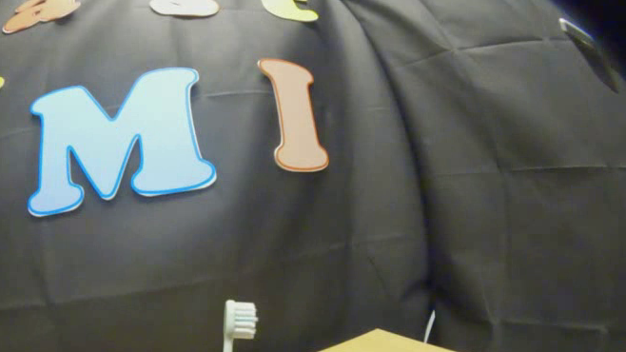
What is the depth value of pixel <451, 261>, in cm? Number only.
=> 97.1
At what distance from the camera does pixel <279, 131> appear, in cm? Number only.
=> 85.2
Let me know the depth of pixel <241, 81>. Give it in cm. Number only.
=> 86.0
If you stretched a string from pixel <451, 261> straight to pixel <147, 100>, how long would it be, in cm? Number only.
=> 108.0
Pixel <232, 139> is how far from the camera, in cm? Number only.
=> 75.3
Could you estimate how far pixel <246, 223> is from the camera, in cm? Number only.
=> 68.4
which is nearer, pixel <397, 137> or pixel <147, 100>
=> pixel <147, 100>
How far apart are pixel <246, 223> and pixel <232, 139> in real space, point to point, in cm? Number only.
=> 24.6
